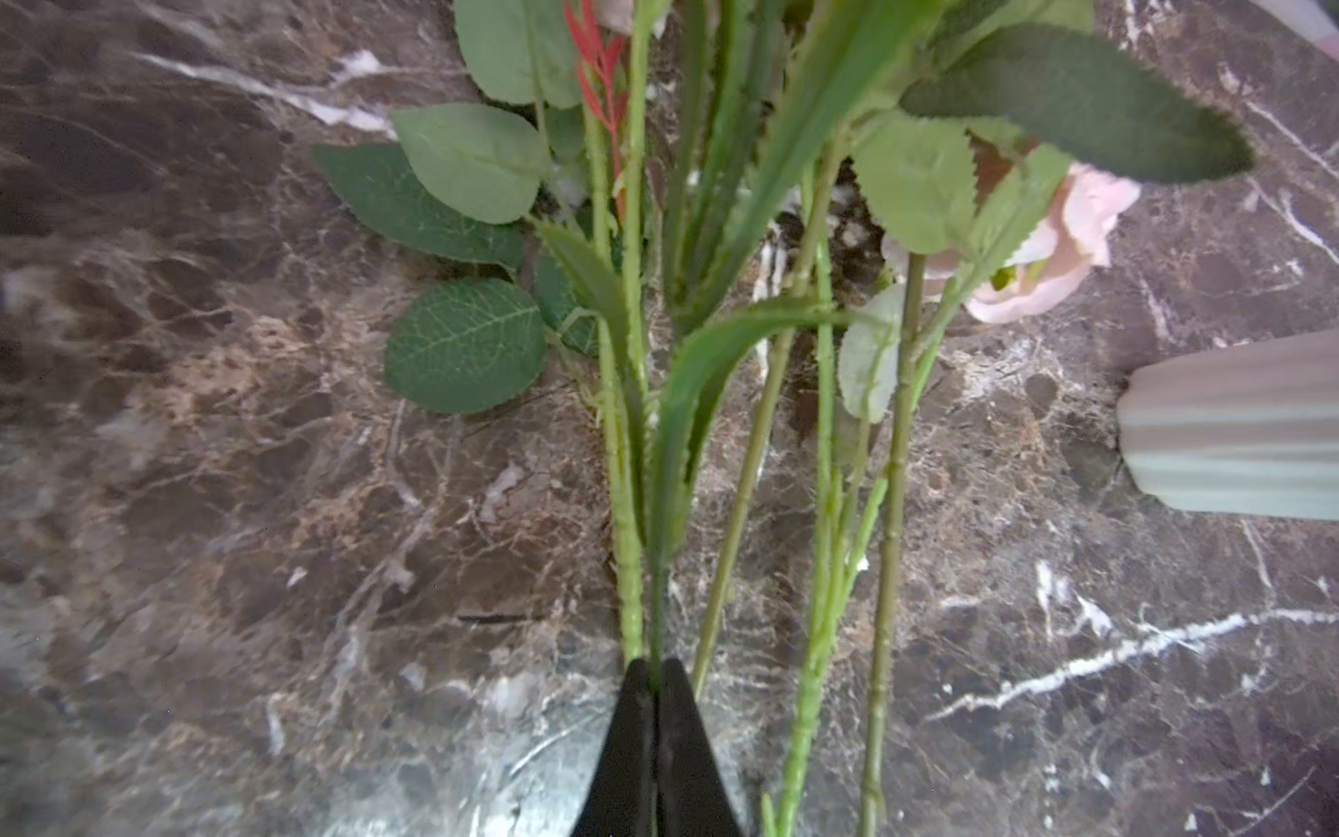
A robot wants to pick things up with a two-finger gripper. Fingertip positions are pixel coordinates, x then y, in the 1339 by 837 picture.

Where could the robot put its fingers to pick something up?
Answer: [[829, 712], [904, 695]]

